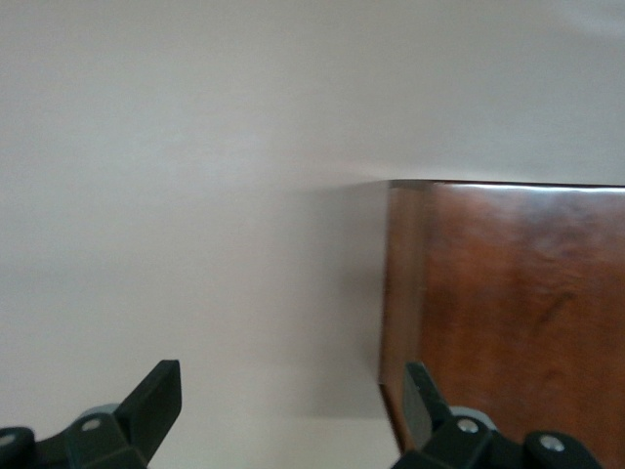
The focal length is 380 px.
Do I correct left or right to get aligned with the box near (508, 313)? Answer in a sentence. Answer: With the gripper as reference, the box near (508, 313) sits to the right.
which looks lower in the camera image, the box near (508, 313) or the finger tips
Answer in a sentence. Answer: The finger tips are lower in the camera image.
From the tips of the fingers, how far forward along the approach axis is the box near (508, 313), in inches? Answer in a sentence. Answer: Ignoring sideways offset, the box near (508, 313) is ahead of the fingertips along the approach axis by 9 in.
